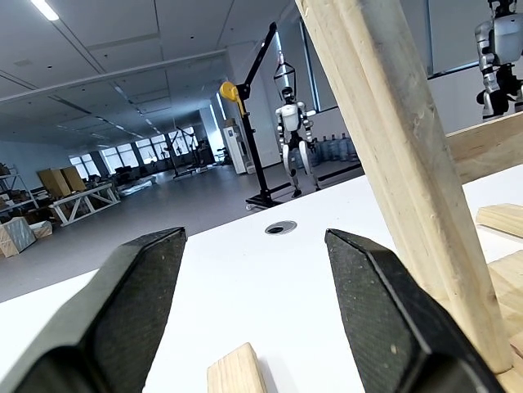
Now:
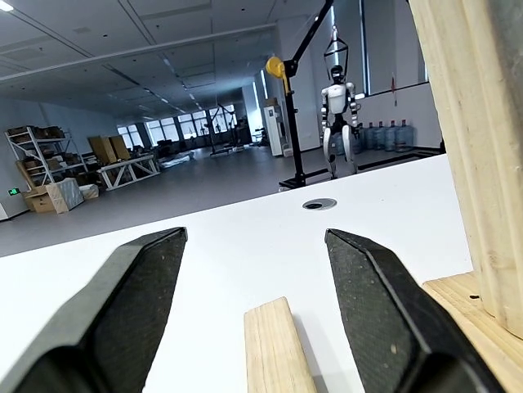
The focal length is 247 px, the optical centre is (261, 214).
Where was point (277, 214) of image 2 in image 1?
[241, 243]
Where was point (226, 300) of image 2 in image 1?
[191, 351]
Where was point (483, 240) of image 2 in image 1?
[414, 275]
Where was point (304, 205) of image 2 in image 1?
[266, 230]
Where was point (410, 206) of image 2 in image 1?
[362, 224]
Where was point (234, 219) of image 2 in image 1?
[197, 254]
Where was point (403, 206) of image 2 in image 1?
[356, 224]
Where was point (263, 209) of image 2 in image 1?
[227, 238]
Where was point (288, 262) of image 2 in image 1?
[253, 297]
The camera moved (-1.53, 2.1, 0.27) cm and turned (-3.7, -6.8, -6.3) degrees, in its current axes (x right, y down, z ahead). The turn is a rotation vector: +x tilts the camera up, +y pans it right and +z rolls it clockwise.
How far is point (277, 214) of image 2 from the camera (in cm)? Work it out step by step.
In image 1: (241, 243)
Lens distortion: small
Without the rotation = (241, 243) rotated by (3.7, 6.8, 6.3) degrees = (268, 226)
Disparity in y = 226 − 214 = 12 px
Pixels from centre = 226 − 214 = 12 px
Depth = (focal length × move down − pixels from centre × move ahead) / disparity = (247 × 2.1 − 12 × 0.27) / 12 = (518.7 − 3.24) / 12 = 515.46 / 12 = 43.0 cm
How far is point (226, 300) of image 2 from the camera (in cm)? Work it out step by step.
In image 1: (191, 351)
Lens distortion: small
Without the rotation = (191, 351) rotated by (3.7, 6.8, 6.3) degrees = (211, 321)
Disparity in y = 321 − 300 = 21 px
Pixels from centre = 321 − 214 = 107 px
Depth = (focal length × move down − pixels from centre × move ahead) / disparity = (247 × 2.1 − 107 × 0.27) / 21 = (518.7 − 28.89) / 21 = 489.81 / 21 = 23.3 cm
